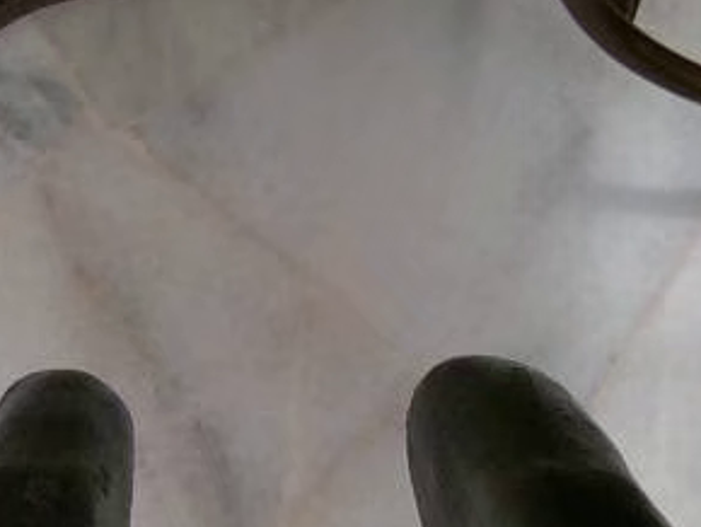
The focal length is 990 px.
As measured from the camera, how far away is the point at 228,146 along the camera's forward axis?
725 mm

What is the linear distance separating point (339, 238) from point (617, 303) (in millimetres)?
200

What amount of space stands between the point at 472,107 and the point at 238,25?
182mm

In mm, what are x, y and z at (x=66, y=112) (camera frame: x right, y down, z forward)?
(-209, -111, 716)

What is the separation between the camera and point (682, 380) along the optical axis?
718mm

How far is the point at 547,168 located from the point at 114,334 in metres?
0.333

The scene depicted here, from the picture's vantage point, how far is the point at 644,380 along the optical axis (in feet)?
2.345

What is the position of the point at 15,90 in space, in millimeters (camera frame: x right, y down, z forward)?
(-247, -128, 716)

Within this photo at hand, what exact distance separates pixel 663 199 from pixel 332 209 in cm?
23.6

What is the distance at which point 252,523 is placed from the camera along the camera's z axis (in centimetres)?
66.0

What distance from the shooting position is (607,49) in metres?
0.610

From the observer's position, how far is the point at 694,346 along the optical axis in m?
0.725

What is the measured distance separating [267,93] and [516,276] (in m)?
0.223

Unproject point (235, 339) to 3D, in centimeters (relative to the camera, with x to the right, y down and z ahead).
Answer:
(-8.1, 5.4, 69.0)

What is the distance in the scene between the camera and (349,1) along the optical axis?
29.97 inches

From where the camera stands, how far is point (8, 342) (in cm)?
67.1

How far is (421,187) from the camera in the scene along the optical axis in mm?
732

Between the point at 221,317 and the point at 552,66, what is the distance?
1.001 ft
